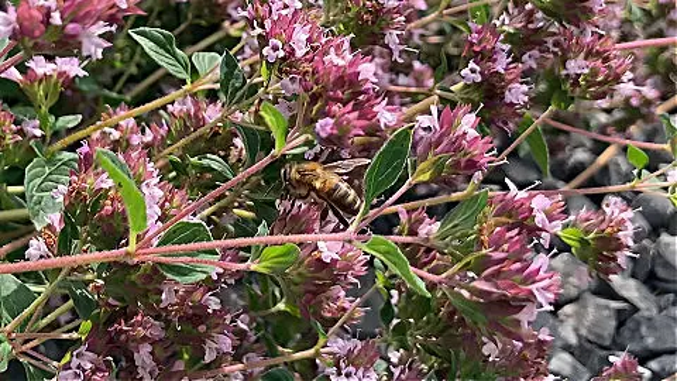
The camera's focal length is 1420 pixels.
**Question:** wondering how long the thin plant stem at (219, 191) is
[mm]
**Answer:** 26 millimetres

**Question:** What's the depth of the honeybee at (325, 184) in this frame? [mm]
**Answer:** 198 millimetres

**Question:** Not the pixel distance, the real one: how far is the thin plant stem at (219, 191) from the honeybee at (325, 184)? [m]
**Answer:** 0.016 metres

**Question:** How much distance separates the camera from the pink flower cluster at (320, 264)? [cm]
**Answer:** 19.3 centimetres

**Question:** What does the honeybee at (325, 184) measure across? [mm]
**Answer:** 5 millimetres

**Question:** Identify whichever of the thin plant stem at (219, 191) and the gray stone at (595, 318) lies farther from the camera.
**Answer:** the gray stone

